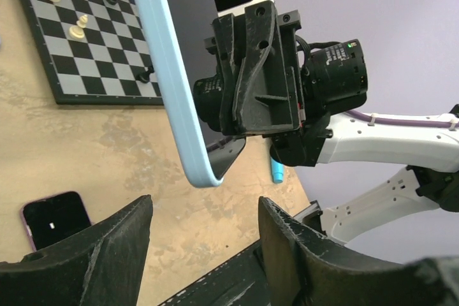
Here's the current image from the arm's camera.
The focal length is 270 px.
**gripper pushed 71 cm where it points... still short of the chessboard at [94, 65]?**
no

**Could you tell me how far to the left or right the chessboard is from the fingers? Answer in centimetres. A rough figure will do. Digits only. Count right as positive.**
-21

